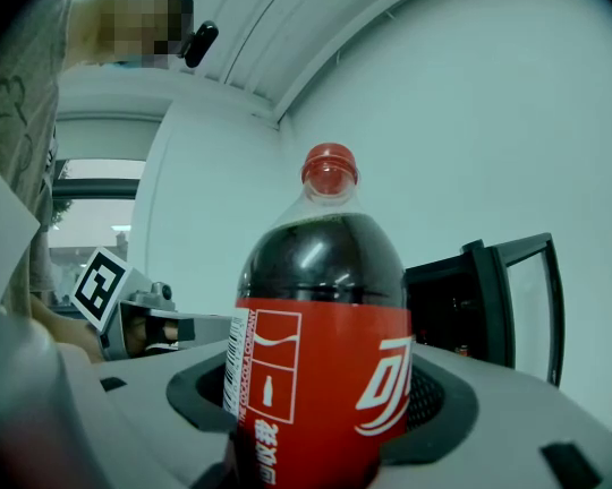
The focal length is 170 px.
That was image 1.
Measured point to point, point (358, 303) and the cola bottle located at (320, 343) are 0.8 inches apart.
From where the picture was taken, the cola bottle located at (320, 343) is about 2.2 inches away.
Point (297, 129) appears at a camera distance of 53.9 inches.
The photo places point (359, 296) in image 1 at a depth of 2.5 inches.
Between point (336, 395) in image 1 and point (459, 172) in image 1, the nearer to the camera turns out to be point (336, 395) in image 1.
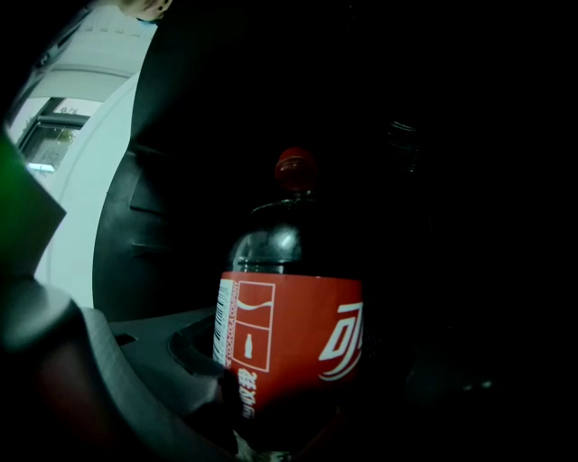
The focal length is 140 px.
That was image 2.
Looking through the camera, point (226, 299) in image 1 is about 33.0 inches away.
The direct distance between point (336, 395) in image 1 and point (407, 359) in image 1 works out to 1.5 inches.
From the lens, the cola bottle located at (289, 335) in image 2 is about 1.9 inches away.
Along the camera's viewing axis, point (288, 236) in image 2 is 2.6 inches out.
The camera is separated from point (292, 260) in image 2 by 2.4 inches.
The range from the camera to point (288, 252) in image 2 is 2.5 inches.
